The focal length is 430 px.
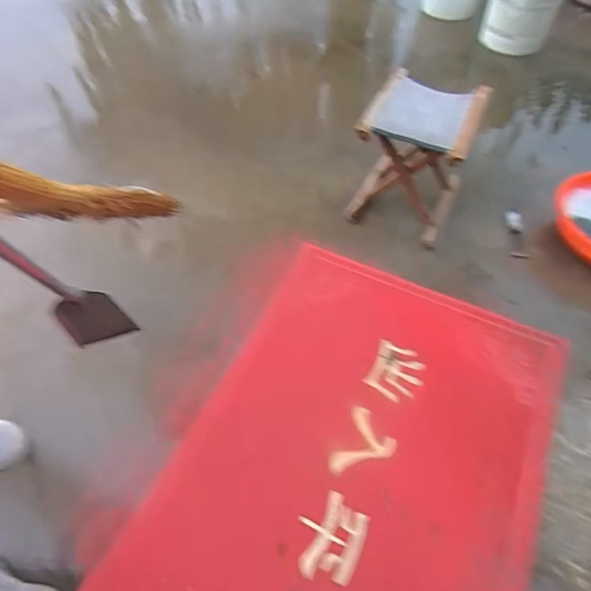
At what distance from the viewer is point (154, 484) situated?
2.918 feet

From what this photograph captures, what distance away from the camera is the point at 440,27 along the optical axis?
2.142m

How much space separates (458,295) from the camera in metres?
1.142

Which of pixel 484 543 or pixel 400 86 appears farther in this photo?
pixel 400 86

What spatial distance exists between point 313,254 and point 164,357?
0.486 metres

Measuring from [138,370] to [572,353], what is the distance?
105.5cm

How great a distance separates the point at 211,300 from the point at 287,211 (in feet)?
1.315

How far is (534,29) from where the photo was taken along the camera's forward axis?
1.760m

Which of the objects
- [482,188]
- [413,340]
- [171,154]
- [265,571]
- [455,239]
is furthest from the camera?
[171,154]

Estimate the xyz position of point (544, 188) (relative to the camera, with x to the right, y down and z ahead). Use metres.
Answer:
(0.768, -0.329, 1.313)

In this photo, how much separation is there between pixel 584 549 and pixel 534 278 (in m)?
0.640

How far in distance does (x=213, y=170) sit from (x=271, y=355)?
76.7 centimetres

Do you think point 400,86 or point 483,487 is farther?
point 400,86

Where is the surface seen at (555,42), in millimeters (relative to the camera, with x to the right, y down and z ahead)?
(1135, -1105, 1863)

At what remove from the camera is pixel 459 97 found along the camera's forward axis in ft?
3.724

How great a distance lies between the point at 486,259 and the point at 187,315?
2.754 ft

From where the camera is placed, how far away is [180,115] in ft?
5.263

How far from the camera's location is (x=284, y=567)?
804 millimetres

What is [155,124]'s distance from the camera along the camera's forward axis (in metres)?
1.601

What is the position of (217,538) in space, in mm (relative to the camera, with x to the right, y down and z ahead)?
(-152, 475, 831)

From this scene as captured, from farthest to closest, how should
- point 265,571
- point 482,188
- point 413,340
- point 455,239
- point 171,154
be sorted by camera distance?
point 171,154, point 482,188, point 455,239, point 413,340, point 265,571

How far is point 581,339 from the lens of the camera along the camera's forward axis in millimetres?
1027

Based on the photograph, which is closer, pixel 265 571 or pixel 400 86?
pixel 265 571
